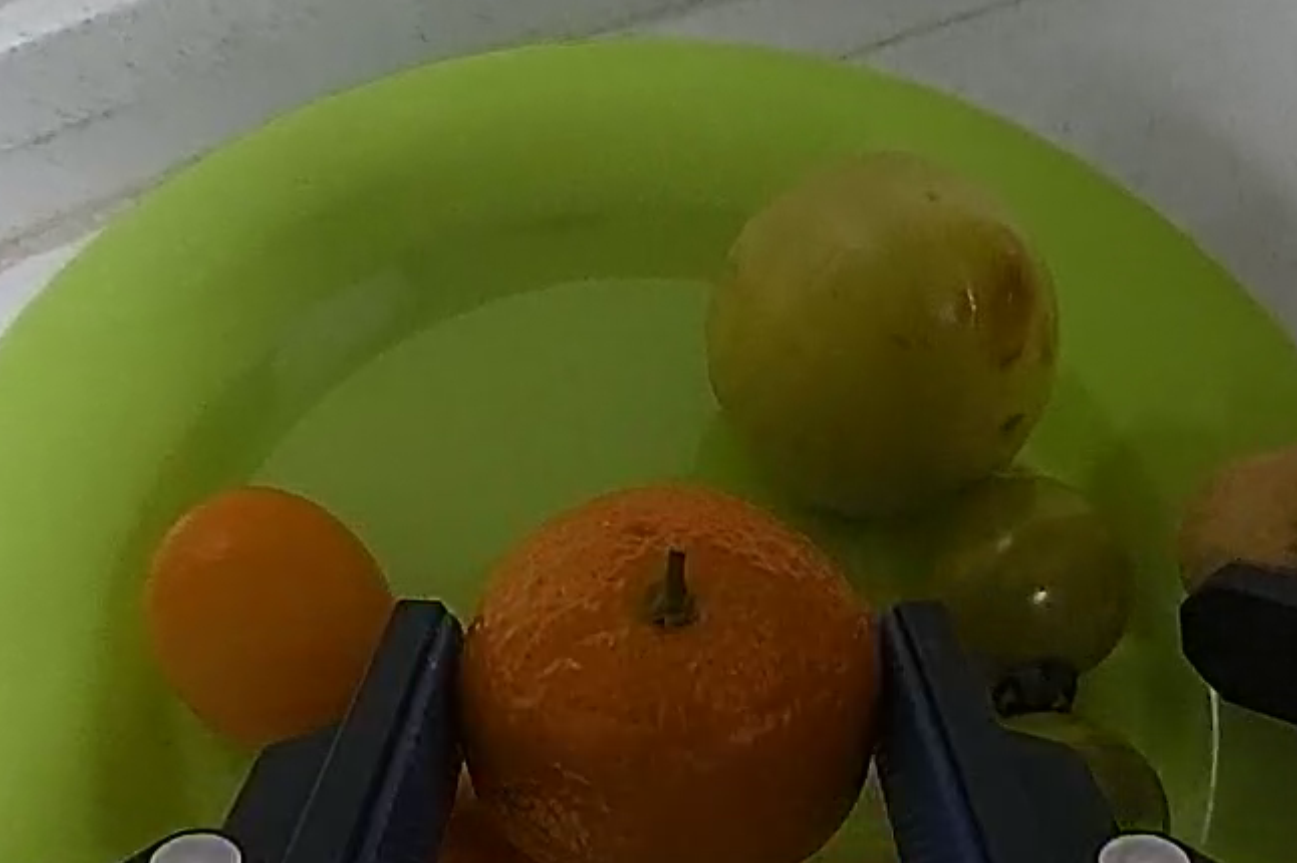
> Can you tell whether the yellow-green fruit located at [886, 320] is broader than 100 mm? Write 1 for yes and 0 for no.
0
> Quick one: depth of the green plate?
about 197 mm
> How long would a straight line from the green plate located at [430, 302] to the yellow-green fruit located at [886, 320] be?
about 81 mm
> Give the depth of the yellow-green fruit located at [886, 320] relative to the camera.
about 148 mm
